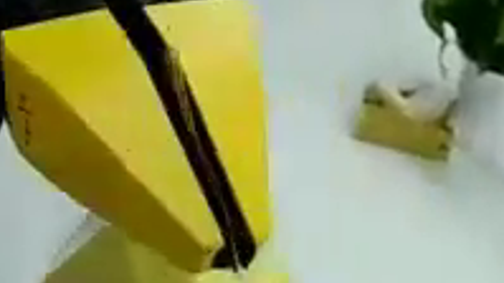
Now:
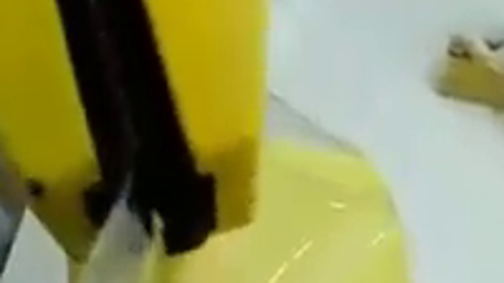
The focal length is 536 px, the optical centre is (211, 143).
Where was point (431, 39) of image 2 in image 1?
[348, 85]
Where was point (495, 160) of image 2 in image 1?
[403, 202]
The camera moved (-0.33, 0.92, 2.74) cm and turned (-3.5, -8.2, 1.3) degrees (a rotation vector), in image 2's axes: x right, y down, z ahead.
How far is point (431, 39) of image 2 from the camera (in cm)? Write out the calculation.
Match in image 1: (348, 85)
Lens distortion: too large to triangulate
Estimated depth ≈ 78.0 cm
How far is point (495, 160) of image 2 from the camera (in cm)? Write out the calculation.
Match in image 1: (403, 202)
Lens distortion: too large to triangulate
Estimated depth ≈ 50.7 cm
